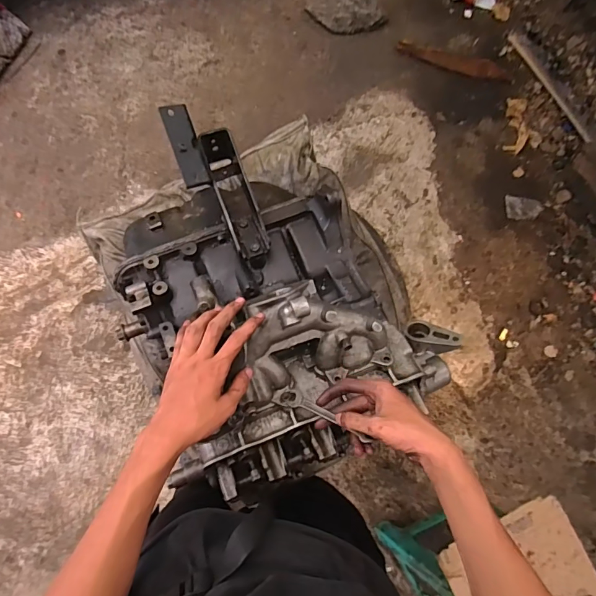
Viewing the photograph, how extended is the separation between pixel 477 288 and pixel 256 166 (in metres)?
0.94

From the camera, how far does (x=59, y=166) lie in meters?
1.34

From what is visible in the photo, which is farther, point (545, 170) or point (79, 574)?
point (545, 170)

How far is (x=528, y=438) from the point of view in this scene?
1.35 m

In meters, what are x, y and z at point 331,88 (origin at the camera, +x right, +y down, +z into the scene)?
(0.111, -0.715, 1.511)

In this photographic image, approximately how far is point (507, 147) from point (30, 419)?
179.1 cm

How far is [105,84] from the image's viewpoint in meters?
1.41

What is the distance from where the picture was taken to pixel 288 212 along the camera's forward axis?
0.66 meters

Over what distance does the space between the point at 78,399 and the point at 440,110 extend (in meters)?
1.54

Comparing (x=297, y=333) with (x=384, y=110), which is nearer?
(x=297, y=333)

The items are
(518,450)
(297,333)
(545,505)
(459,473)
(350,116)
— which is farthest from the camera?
(350,116)

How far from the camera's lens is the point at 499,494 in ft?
4.48

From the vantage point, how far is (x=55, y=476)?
46.63 inches

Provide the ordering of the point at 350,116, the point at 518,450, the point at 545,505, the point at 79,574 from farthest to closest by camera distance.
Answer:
the point at 350,116
the point at 518,450
the point at 545,505
the point at 79,574

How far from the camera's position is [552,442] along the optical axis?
1351mm

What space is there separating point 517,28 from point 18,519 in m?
2.27

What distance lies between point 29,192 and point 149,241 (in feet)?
3.00

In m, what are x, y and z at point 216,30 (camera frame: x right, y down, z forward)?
(-0.283, -0.908, 1.485)

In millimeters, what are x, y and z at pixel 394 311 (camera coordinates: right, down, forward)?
(182, 28, 821)

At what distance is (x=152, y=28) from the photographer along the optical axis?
4.818ft

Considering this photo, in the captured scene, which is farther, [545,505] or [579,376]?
[579,376]

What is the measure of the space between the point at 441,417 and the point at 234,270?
3.394 feet

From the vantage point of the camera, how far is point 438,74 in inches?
61.90
